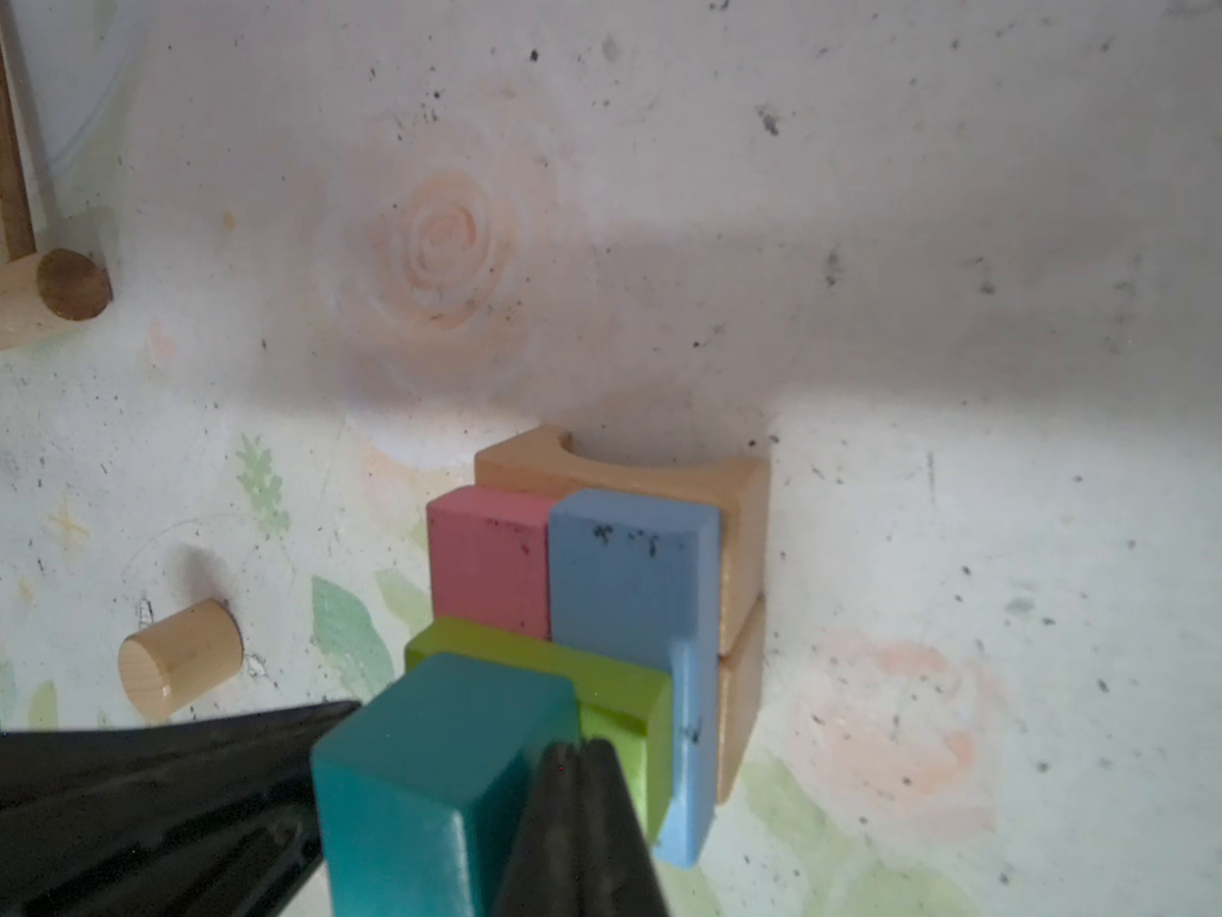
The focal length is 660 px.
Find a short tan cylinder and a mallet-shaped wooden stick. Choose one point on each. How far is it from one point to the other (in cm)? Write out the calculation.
Short tan cylinder: pixel (182, 658), depth ≈ 23.1 cm
Mallet-shaped wooden stick: pixel (0, 187), depth ≈ 24.8 cm
Difference across the image ≈ 17.8 cm
Depth difference = 24.8 - 23.1 = 1.7 cm
Distance = sqrt(difference across the image^2 + depth difference^2) = sqrt(17.8^2 + 1.7^2) = 17.9 cm
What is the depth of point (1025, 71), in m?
0.114
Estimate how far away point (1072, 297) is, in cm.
11.6
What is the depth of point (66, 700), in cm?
32.8
